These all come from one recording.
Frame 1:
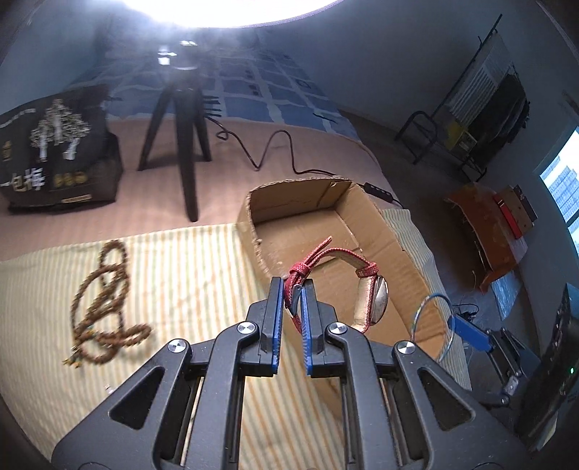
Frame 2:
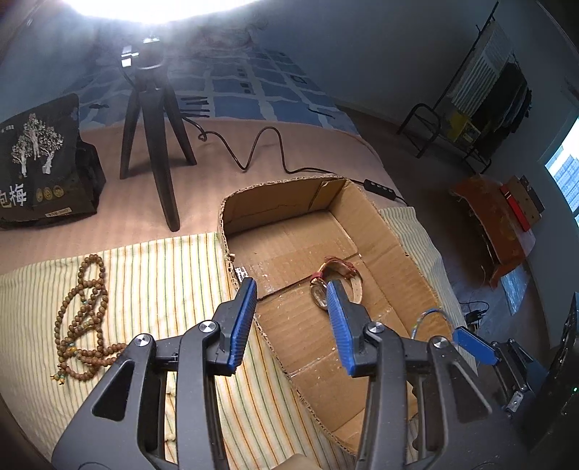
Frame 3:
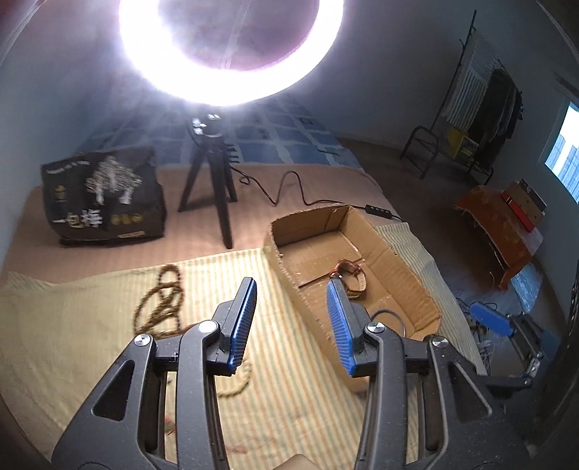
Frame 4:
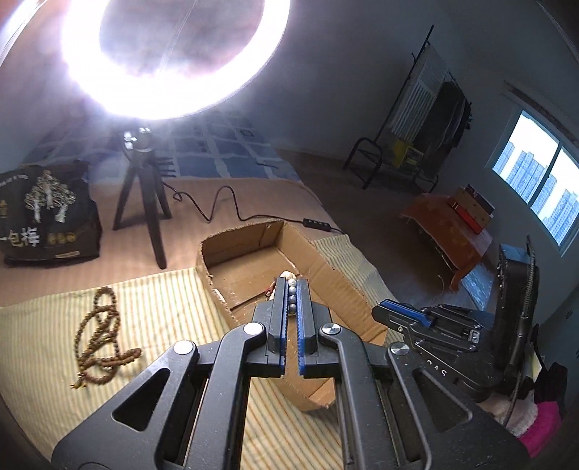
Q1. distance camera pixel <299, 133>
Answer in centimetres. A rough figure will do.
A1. 180

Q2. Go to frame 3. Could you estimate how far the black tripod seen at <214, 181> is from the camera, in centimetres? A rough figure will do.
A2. 30

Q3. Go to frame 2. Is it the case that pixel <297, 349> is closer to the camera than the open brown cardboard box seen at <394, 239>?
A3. yes

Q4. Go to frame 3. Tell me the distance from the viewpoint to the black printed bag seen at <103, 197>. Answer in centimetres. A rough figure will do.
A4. 25

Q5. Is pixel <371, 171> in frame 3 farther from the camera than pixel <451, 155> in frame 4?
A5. no

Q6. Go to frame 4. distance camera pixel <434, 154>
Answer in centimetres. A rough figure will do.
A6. 195

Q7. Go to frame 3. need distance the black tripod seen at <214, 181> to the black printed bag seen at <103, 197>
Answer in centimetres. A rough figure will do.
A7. 18

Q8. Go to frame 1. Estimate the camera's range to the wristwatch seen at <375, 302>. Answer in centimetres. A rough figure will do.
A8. 11

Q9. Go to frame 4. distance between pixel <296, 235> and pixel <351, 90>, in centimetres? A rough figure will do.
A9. 185

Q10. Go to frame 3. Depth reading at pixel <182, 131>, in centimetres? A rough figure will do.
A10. 63

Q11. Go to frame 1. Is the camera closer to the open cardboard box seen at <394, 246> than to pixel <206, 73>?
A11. yes

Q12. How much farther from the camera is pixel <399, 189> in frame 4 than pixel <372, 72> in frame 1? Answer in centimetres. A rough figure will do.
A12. 96

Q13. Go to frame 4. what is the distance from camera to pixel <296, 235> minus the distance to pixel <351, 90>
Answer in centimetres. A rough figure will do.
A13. -127

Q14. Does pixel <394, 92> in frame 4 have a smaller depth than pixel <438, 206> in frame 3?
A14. no

